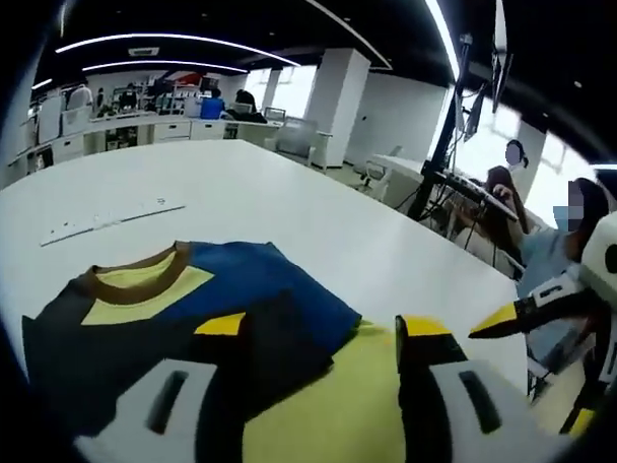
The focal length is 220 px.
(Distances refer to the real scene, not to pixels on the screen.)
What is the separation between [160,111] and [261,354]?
6.038 m

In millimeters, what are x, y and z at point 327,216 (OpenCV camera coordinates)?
(35, -27, 397)

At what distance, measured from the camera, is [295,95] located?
4985mm

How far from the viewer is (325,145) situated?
3606mm

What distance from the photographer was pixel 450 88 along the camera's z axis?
10.304 feet

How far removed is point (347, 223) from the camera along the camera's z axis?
390 millimetres

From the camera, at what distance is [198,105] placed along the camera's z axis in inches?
78.71

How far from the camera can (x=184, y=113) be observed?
6.964 feet

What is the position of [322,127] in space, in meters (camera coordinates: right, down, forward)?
(0.264, -2.152, 4.070)

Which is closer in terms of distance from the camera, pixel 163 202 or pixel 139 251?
pixel 139 251

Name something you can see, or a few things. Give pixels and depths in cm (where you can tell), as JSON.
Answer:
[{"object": "ruler-like strip", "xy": [113, 217]}, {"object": "brown collar", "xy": [138, 272], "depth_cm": 17.0}]

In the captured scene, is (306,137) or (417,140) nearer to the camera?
(306,137)

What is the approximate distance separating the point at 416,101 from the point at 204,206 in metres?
5.140

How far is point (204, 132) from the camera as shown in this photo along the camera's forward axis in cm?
189.1

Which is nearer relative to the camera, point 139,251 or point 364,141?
point 139,251

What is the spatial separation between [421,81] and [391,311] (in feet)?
17.636

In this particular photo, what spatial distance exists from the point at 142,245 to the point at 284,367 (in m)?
0.221

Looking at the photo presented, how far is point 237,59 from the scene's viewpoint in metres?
4.846
